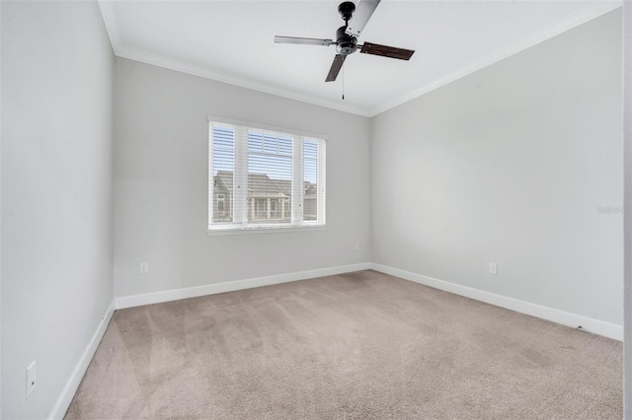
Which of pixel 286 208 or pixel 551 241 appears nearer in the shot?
pixel 551 241

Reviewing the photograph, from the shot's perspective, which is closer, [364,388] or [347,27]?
[364,388]

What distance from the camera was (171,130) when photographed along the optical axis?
3.30 meters

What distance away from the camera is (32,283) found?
1.23 meters

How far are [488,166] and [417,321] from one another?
1.92 meters

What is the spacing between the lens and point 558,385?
1.78 m

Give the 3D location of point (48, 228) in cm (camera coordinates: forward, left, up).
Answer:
(140, 131, -9)

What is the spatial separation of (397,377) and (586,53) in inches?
124

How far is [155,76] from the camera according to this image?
127 inches

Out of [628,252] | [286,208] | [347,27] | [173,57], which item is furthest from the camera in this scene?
[286,208]

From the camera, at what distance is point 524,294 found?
2.92m

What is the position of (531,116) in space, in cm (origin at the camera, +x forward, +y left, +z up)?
(286, -216, 93)

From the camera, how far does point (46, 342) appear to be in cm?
136

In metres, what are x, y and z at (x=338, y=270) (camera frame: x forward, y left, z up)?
(4.57, -0.36, -0.97)

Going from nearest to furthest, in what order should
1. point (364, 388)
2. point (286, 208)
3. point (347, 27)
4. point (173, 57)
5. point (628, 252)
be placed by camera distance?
point (628, 252)
point (364, 388)
point (347, 27)
point (173, 57)
point (286, 208)

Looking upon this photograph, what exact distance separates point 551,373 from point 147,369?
2.71m

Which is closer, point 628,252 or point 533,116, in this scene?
point 628,252

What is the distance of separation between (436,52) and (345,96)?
1484mm

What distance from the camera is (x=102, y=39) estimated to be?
245cm

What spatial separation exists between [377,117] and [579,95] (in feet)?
8.76

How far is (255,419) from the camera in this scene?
4.89 ft

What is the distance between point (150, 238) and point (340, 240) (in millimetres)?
2665

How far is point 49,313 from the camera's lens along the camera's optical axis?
139 centimetres
